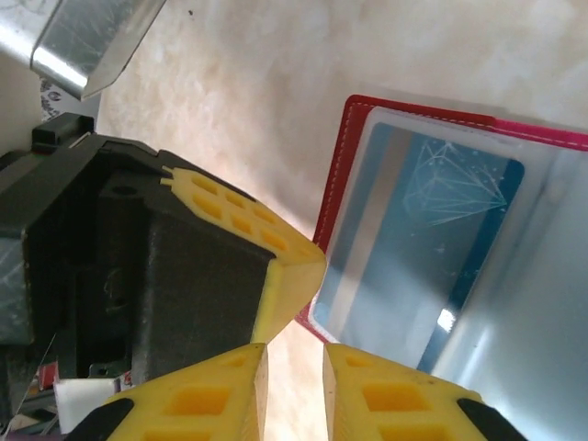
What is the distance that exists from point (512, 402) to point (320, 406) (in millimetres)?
92

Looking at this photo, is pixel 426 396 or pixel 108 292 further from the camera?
pixel 108 292

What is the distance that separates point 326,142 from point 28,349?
0.131 meters

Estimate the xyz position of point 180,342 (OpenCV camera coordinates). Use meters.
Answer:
(-0.033, 0.034, 0.103)

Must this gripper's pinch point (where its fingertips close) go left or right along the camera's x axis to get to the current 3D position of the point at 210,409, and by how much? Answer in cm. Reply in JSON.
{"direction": "left", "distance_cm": 1.7}

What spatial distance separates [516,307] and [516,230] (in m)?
0.022

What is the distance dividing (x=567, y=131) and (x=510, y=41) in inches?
1.30

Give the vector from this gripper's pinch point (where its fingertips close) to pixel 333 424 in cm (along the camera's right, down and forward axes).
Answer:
(0.8, 0.6, -1.9)

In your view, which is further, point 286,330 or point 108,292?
point 286,330

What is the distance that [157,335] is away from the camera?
3.94 inches

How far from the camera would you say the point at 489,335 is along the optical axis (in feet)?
0.347

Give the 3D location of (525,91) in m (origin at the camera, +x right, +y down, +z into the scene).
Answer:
(0.068, -0.039, 0.105)

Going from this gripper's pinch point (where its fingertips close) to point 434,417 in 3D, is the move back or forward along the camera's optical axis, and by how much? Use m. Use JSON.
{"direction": "back", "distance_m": 0.035}

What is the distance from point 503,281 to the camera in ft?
0.335

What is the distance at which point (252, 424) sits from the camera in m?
0.064

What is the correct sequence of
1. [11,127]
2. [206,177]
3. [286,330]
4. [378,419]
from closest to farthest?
[378,419] < [11,127] < [206,177] < [286,330]

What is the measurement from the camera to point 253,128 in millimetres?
209

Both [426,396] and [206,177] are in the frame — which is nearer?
[426,396]

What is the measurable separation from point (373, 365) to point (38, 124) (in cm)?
11.7

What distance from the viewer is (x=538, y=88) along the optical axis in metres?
0.102

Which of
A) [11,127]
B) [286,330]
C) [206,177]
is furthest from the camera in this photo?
[286,330]

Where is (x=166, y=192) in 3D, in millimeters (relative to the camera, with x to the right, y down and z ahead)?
(-35, -9, 98)

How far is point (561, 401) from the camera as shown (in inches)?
3.63

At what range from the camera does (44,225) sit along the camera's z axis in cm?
6.6

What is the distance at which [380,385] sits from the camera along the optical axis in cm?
7.0

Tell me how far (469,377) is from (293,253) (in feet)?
0.218

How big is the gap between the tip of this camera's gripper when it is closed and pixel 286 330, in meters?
0.097
